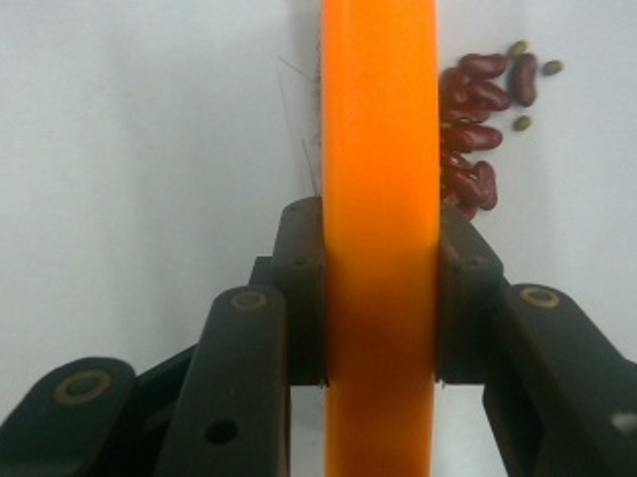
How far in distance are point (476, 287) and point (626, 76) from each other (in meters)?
0.118

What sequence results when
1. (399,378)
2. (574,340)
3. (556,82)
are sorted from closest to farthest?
(574,340) → (399,378) → (556,82)

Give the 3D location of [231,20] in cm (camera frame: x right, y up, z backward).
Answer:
(-2.9, 7.4, -14.7)

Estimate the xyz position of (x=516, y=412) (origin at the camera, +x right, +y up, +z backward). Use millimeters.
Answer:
(31, -27, -65)

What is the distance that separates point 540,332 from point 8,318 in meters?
0.176

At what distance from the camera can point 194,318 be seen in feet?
0.512

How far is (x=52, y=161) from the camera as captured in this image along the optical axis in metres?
0.155

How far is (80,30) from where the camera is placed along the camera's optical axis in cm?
15.1

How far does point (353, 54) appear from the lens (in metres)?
0.072

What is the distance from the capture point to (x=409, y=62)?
72 mm

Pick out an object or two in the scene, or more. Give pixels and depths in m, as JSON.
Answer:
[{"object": "beans", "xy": [480, 120], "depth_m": 0.138}]

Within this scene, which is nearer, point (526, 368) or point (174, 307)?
point (526, 368)

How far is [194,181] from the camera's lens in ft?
0.499

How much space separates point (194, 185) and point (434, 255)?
3.93 inches

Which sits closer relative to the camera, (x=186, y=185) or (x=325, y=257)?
(x=325, y=257)

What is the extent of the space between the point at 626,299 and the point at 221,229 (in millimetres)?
142

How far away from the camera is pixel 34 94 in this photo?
0.505 ft

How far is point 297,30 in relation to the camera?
146mm
